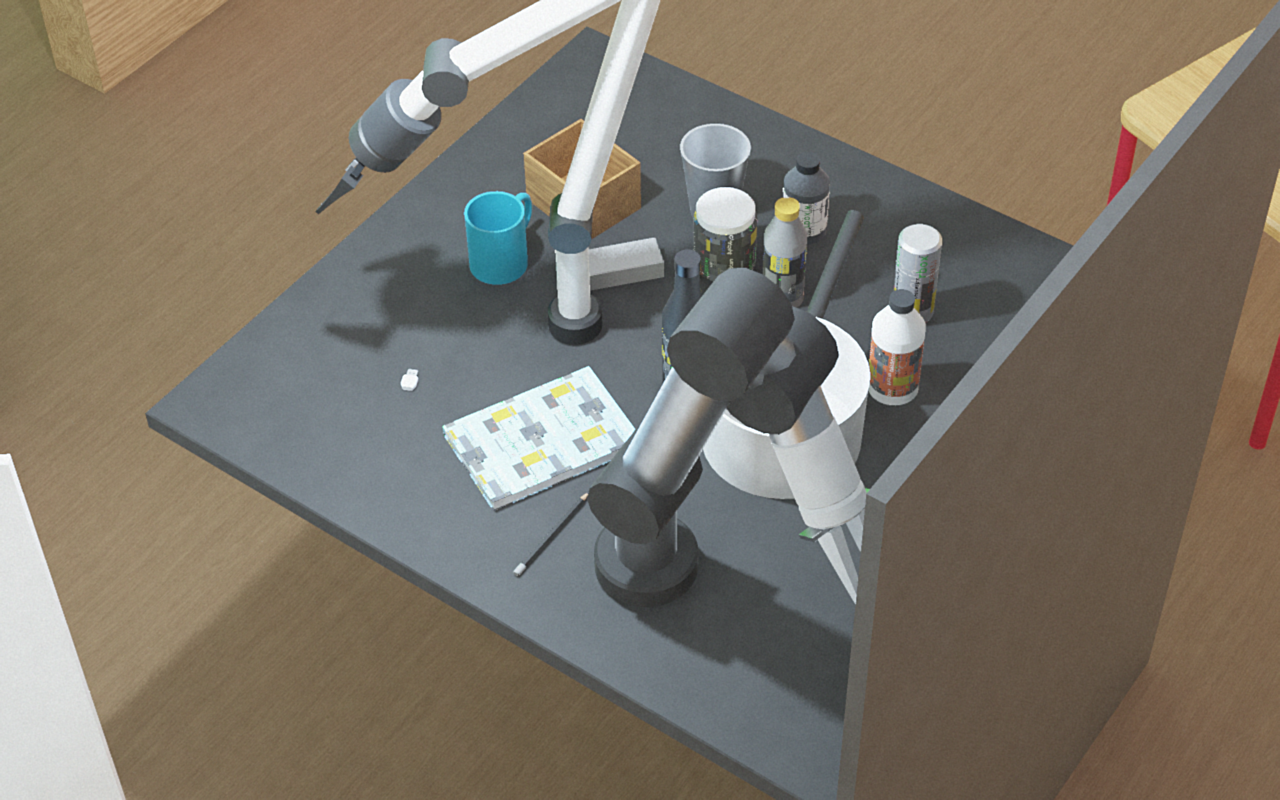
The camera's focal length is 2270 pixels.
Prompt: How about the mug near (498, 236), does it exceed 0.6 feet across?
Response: Nope.

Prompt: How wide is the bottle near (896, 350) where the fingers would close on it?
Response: Around 0.2 feet, I'd say.

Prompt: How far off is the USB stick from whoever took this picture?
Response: It's roughly 9.2 feet from the lens.

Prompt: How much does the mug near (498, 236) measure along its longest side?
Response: My estimate is 0.4 feet.

